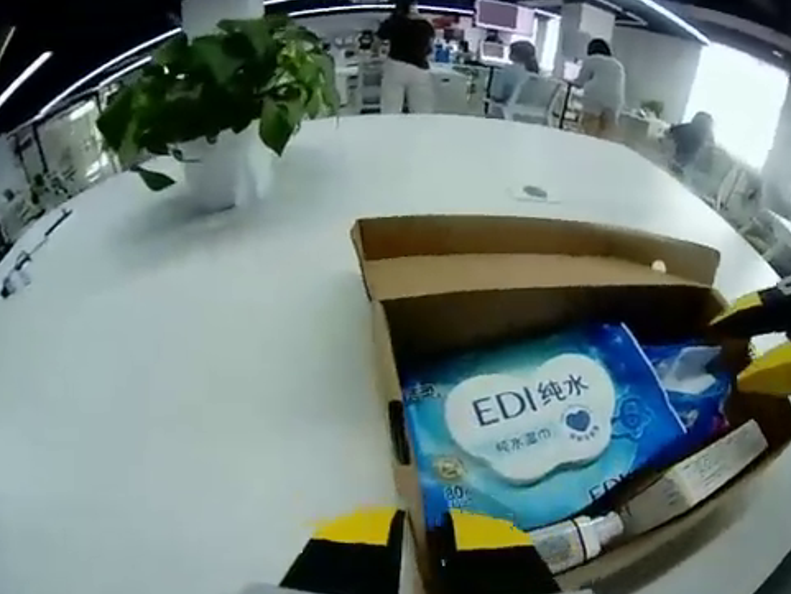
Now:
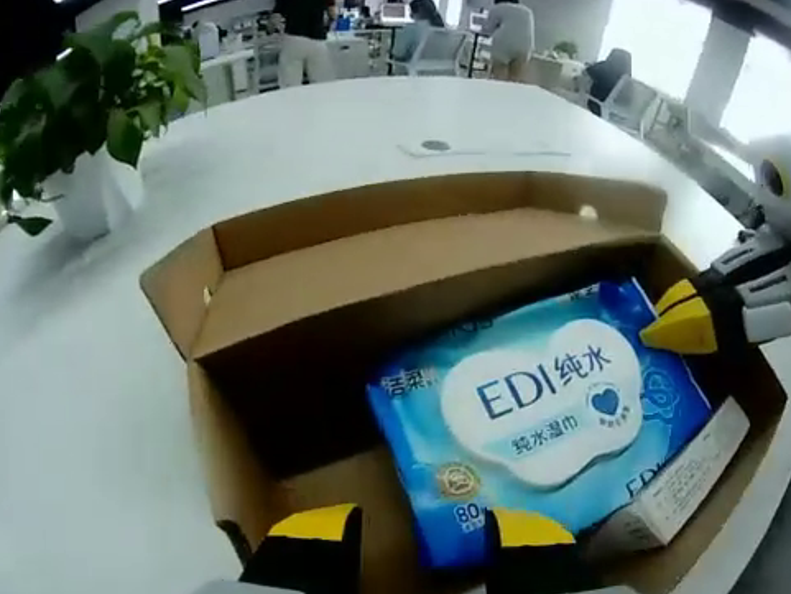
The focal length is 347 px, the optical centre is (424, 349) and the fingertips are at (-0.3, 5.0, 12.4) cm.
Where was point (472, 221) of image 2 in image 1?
[564, 258]
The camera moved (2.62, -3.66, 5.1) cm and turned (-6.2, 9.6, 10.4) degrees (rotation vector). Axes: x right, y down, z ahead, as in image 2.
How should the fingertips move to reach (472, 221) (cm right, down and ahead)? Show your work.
Match in image 1: (564, 258)
Lens distortion: too large to triangulate
Depth by eye ≈ 26.3 cm
Right of the camera ≈ 3.9 cm
Down from the camera ≈ -10.3 cm
From the fingertips = (right, down, depth) - fingertips = (3.9, -10.3, 26.3) - (-0.3, 5.0, 12.4) = (4.2, -15.3, 13.9) cm
Between the fingers? no
